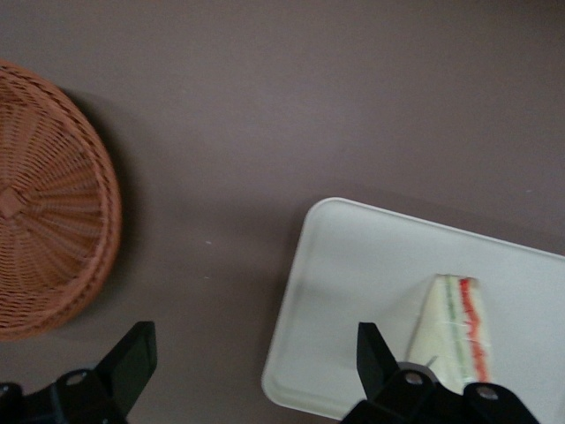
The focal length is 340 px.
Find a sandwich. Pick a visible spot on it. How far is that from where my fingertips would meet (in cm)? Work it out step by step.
Where the fingertips would meet: pixel (259, 326), depth ≈ 16.3 cm
Sandwich: pixel (455, 330), depth ≈ 34.0 cm
Ahead = object depth - fingertip depth = 34.0 - 16.3 = 17.7 cm
Right of the fingertips ≈ 18.2 cm
Down from the fingertips ≈ 6.2 cm
Straight-line distance = √(ahead² + right² + down²) = √(17.7² + 18.2² + 6.2²) = 26.1 cm
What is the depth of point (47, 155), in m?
0.379
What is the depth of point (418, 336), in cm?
39.1
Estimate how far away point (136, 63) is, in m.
0.372
